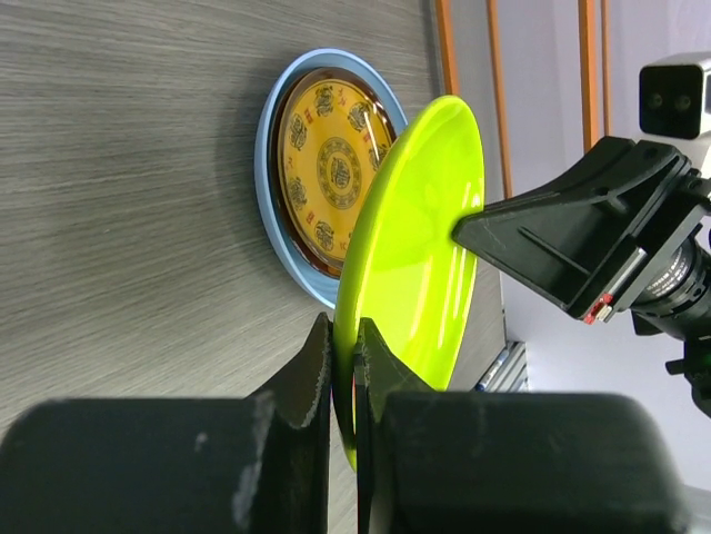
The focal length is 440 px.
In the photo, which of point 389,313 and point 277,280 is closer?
point 389,313

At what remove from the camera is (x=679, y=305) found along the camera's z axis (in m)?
0.27

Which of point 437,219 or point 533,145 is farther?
point 533,145

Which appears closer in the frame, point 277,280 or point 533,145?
point 277,280

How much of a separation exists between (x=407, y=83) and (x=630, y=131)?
1.144 ft

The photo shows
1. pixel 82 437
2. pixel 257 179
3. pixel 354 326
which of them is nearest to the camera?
pixel 82 437

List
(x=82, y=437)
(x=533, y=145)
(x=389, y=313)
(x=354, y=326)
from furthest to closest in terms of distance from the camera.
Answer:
(x=533, y=145) > (x=389, y=313) > (x=354, y=326) > (x=82, y=437)

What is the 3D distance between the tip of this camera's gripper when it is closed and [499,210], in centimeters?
12.0

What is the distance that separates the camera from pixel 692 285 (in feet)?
0.84

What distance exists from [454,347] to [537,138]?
1.730 feet

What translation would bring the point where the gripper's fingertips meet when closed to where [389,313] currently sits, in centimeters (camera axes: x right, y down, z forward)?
(1.8, 0.1, 4.7)

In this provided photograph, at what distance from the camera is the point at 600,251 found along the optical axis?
0.23 m

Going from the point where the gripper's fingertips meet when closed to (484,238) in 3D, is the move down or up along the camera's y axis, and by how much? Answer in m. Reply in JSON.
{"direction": "up", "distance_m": 0.034}

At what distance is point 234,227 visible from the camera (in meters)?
0.28

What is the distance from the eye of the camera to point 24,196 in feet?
0.61

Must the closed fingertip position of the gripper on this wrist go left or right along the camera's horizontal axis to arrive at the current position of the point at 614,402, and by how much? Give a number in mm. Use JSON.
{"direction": "right", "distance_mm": 24}

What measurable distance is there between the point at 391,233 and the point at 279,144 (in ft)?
0.42

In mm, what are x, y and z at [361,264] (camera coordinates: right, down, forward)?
(1, -1, 112)

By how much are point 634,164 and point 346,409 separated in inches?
8.22

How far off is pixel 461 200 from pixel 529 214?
3.8 cm

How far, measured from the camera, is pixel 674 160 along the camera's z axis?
22.3cm

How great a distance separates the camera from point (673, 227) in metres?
0.22

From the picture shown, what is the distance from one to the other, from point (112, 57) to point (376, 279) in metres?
0.17

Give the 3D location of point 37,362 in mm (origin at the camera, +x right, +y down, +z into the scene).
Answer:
(-142, 41, 192)

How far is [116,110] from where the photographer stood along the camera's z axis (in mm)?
217

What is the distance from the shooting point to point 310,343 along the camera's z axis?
11.2 centimetres

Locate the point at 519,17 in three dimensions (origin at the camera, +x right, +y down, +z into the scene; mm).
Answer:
(233, -360, 618)
